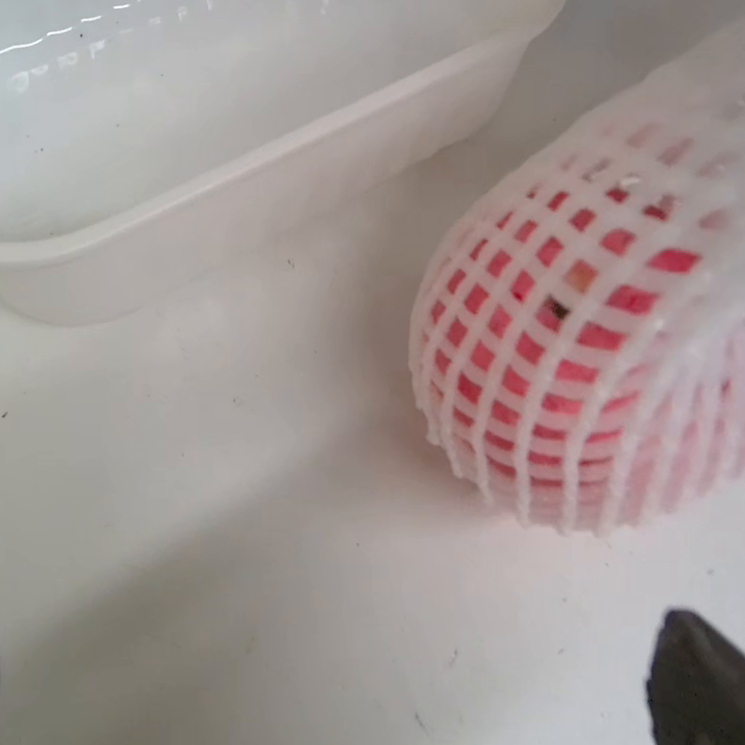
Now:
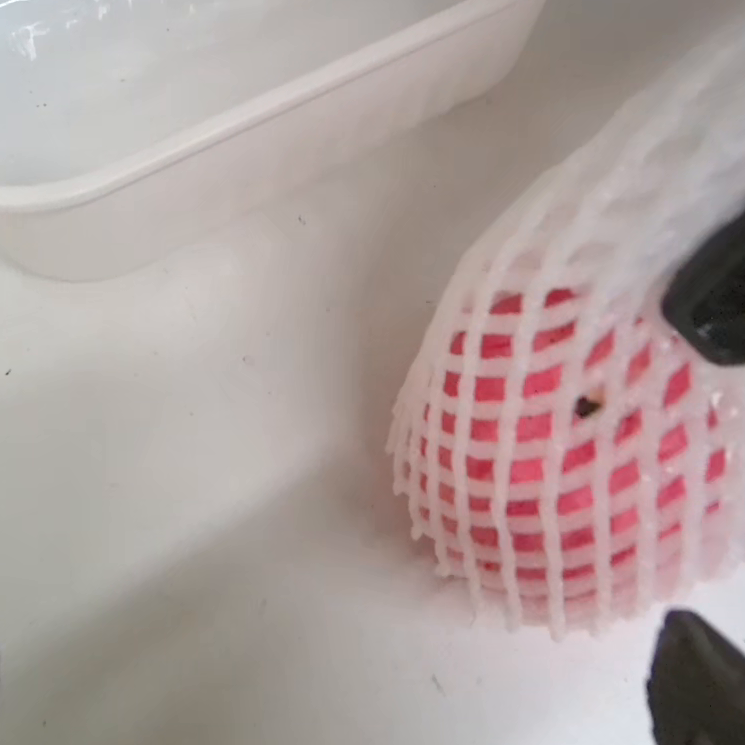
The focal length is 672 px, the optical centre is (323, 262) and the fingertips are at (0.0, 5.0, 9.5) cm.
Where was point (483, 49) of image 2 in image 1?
[468, 95]
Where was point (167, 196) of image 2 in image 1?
[159, 246]
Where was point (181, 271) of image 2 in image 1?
[172, 314]
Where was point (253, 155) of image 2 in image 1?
[243, 205]
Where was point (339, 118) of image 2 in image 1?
[326, 168]
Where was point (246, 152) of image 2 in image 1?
[237, 203]
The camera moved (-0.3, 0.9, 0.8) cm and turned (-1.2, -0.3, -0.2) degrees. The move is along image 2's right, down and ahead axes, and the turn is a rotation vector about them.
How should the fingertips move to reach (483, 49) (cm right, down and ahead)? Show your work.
Match in image 1: (468, 95)
Lens distortion: small
Without the rotation = (468, 95) rotated by (1.2, 0.3, 0.2) degrees = (473, 80)
Parallax in y = 80 - 49 = 31 px
Pixels from centre = 80 - 262 = -182 px
Depth = (focal length × move down - pixels from centre × move ahead) / parallax = (672 × 0.9 - (-182) × 0.8) / 31 = (604.8 - (-145.6)) / 31 = 750.4 / 31 = 24.2 cm
Right of the camera ≈ 5.8 cm
Down from the camera ≈ -7.2 cm
Offset = (right, down, depth) - fingertips = (5.8, -7.2, 24.2) - (0.0, 5.0, 9.5) = (5.8, -12.2, 14.7) cm
Between the fingers? no
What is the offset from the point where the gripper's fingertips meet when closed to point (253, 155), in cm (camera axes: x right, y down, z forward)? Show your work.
Match in image 1: (243, 205)
Lens distortion: small, but non-square pixels can throw off triangulation
Depth by eye ≈ 20.8 cm
Right of the camera ≈ -2.2 cm
Down from the camera ≈ -3.1 cm
Offset = (right, down, depth) - fingertips = (-2.2, -3.1, 20.8) - (0.0, 5.0, 9.5) = (-2.2, -8.1, 11.3) cm
Between the fingers? no
